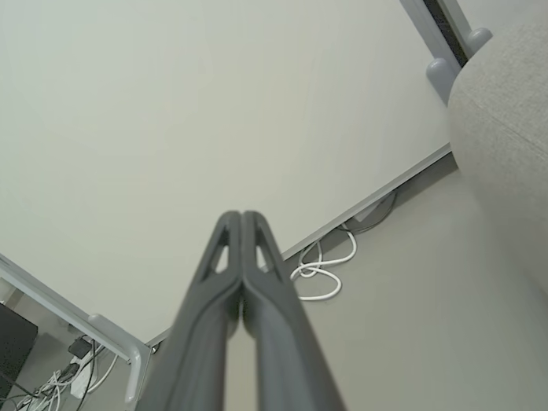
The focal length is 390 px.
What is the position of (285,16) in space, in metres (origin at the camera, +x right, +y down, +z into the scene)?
(0.018, -0.314, 0.636)

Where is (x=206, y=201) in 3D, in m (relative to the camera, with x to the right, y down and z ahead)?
(-0.145, -0.008, 0.808)

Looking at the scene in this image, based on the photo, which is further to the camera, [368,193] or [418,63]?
[368,193]

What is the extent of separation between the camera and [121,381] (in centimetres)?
113.9

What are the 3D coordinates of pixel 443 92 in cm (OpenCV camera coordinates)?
(31.0, -20.8, 72.7)

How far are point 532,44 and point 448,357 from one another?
43.7 cm

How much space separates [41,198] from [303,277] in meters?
0.605

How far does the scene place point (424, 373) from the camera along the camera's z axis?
0.591 metres

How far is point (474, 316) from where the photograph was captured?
60.3cm

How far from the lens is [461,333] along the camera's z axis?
23.55 inches

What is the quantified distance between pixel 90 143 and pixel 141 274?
1.112 feet

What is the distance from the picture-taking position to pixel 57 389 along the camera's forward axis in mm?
1329

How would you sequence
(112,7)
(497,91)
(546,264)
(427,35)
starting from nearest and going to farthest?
(546,264)
(497,91)
(112,7)
(427,35)

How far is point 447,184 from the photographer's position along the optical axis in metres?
0.829

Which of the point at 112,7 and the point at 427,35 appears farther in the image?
the point at 427,35

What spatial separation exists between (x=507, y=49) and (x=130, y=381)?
1007mm

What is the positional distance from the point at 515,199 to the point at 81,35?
0.662 meters

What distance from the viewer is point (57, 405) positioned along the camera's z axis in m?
1.289

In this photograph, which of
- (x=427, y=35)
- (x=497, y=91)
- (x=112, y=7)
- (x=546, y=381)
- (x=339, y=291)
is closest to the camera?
(x=497, y=91)

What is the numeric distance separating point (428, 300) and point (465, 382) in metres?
0.150

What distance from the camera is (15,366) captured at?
1.852 metres

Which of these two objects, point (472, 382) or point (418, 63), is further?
point (418, 63)

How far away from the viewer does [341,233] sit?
93.7 cm
